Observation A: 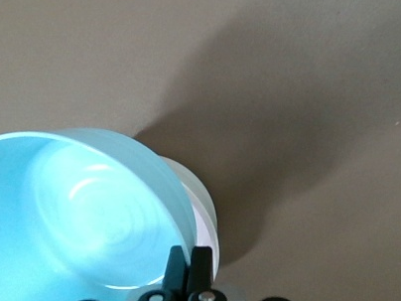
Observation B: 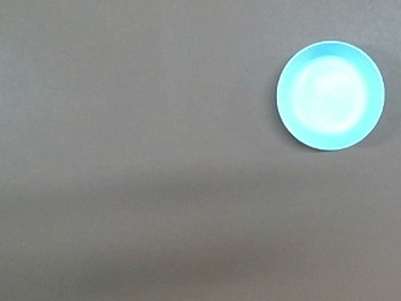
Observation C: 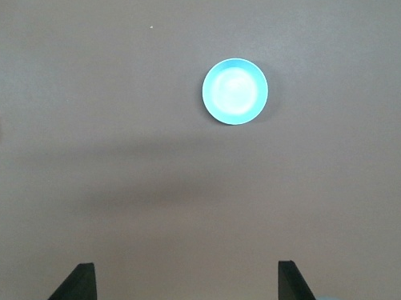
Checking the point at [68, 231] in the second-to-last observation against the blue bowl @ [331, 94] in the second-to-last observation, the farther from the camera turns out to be the point at [68, 231] in the second-to-last observation.
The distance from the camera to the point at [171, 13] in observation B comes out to 0.63 m.
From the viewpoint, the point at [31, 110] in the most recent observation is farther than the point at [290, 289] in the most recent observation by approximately 0.52 m.
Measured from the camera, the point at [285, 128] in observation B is 0.61 m away.
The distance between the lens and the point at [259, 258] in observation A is 0.29 m.
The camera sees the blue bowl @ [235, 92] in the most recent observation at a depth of 0.61 m.
